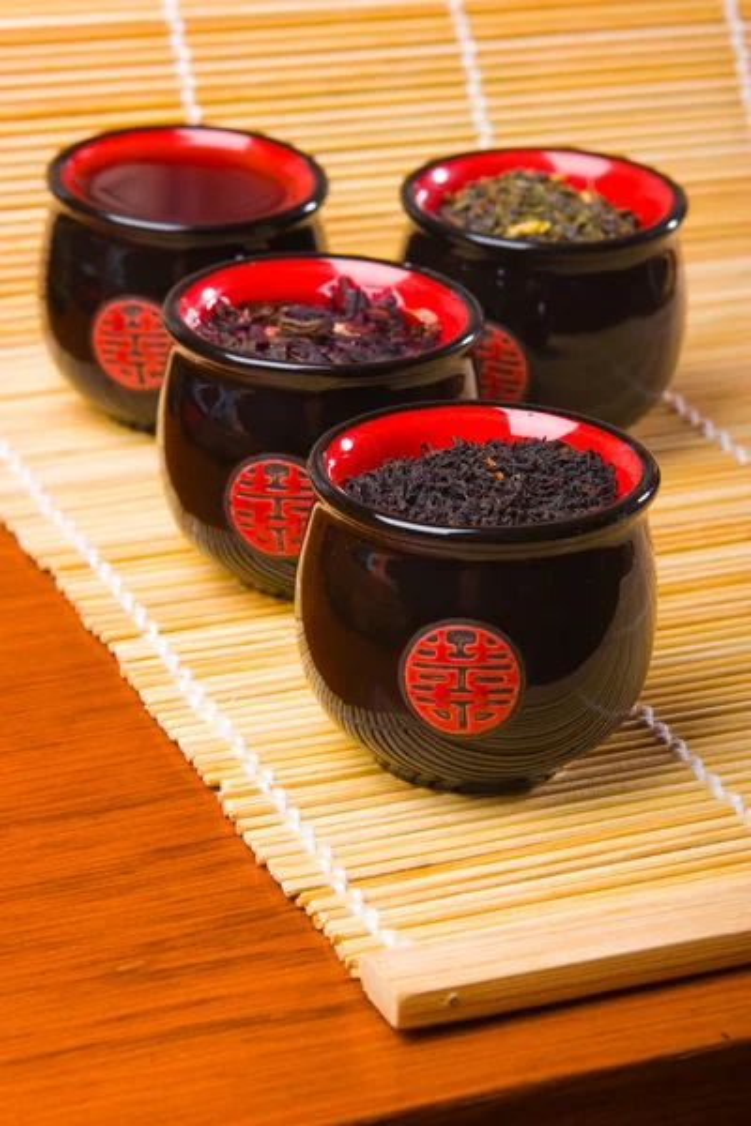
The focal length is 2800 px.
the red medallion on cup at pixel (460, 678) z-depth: 505 mm.
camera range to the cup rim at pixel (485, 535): 495 mm.
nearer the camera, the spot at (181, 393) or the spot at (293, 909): The spot at (293, 909).
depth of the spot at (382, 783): 537 mm.
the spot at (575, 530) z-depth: 500 mm.
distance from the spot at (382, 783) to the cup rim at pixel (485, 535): 65 mm.
